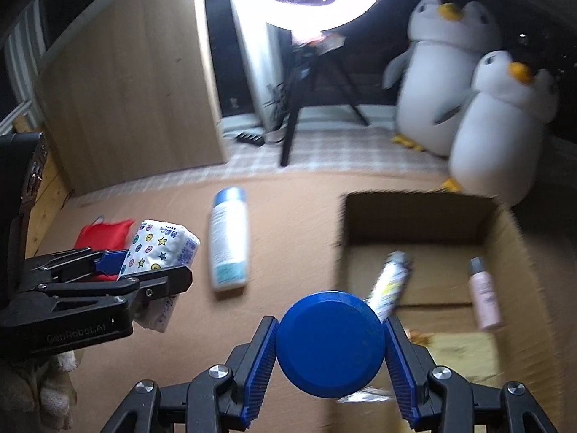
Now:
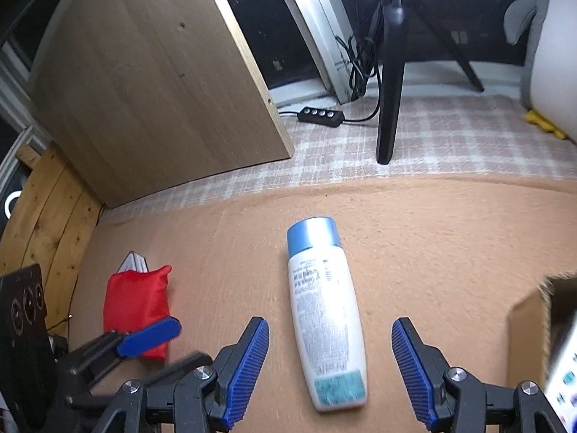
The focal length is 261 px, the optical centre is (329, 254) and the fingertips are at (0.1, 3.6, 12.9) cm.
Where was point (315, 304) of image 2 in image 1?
[223, 227]
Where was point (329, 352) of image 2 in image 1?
[227, 250]
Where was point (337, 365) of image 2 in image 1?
[231, 257]
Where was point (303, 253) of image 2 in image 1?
[221, 204]
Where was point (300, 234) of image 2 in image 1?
[221, 195]
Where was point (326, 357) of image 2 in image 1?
[225, 253]
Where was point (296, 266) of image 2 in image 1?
[216, 210]
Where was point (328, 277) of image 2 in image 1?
[232, 214]
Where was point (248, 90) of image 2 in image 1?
[206, 112]
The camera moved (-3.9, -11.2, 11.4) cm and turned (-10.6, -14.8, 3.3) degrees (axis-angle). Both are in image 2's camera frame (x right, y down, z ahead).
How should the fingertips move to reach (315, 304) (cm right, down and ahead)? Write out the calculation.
Same point in image 1: (223, 227)
Lens distortion: small
Corrected for the turn = (223, 227) rotated by (10.6, 14.8, -3.3) degrees = (291, 184)
Shift in y = 184 - 304 = -120 px
Pixels from centre = 184 - 254 = -70 px
Depth = (focal length * move down - pixels from centre * move ahead) / shift = (261 * (-11.2) - (-70) * 11.4) / (-120) = (-2923.2 - (-798)) / (-120) = -2125.2 / (-120) = 17.7 cm
Right of the camera = (x - centre x) * depth / focal length = (315 - 329) * 17.7 / 261 = -0.9 cm
Down from the camera = (y - centre y) * depth / focal length = (304 - 254) * 17.7 / 261 = 3.4 cm
From the fingertips = (right, down, depth) - fingertips = (-0.9, 3.4, 17.7) - (0.1, 3.6, 12.9) = (-1.0, -0.2, 4.8) cm
Would the fingertips close on that exact spot? no
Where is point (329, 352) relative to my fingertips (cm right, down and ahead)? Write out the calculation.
Same point in image 1: (227, 250)
Lens distortion: small
Corrected for the turn = (227, 250) rotated by (10.6, 14.8, -3.3) degrees = (297, 206)
Shift in y = 206 - 352 = -146 px
Pixels from centre = 206 - 254 = -48 px
Depth = (focal length * move down - pixels from centre * move ahead) / shift = (261 * (-11.2) - (-48) * 11.4) / (-146) = (-2923.2 - (-547.2)) / (-146) = -2376 / (-146) = 16.3 cm
Right of the camera: about 0.0 cm
Down from the camera: about 6.4 cm
From the fingertips = (right, down, depth) - fingertips = (0.0, 6.4, 16.3) - (0.1, 3.6, 12.9) = (-0.1, 2.8, 3.4) cm
Would the fingertips close on that exact spot? no
